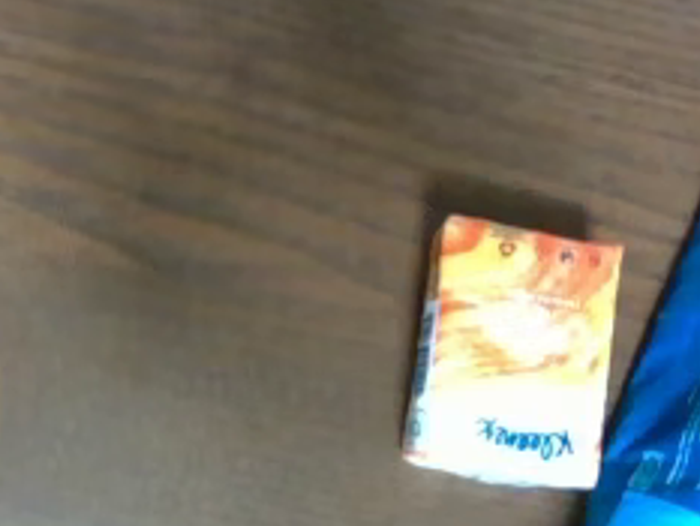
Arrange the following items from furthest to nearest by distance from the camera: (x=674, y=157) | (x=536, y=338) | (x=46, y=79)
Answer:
1. (x=674, y=157)
2. (x=46, y=79)
3. (x=536, y=338)

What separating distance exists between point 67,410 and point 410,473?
4.40 inches

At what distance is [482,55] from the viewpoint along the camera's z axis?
35.3 centimetres

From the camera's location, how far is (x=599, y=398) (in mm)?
300

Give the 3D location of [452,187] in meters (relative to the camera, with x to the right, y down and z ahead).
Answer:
(0.032, -0.025, 0.341)

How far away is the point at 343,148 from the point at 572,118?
7.9 cm

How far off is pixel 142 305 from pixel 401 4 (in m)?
0.14

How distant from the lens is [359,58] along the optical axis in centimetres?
34.5

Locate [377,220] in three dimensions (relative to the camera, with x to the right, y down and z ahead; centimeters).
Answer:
(0.7, -1.4, 33.4)

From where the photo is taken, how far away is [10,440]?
0.970 ft

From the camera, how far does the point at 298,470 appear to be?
1.021 feet

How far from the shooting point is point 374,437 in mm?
318

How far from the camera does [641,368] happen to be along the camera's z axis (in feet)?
1.07

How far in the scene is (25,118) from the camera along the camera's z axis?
319 millimetres

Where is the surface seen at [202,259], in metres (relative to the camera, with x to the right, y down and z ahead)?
(-0.049, -0.001, 0.320)

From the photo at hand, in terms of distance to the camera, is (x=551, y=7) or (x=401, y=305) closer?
(x=401, y=305)

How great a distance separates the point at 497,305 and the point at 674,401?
6.3 cm

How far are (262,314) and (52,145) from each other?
9.0 centimetres

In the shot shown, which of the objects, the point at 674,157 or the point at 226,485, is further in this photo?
the point at 674,157

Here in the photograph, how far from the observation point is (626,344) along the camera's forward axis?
1.113ft

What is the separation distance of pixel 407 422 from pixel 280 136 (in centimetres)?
10.3

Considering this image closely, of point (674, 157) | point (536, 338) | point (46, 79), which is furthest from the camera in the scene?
point (674, 157)

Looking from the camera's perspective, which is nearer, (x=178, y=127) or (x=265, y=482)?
(x=265, y=482)
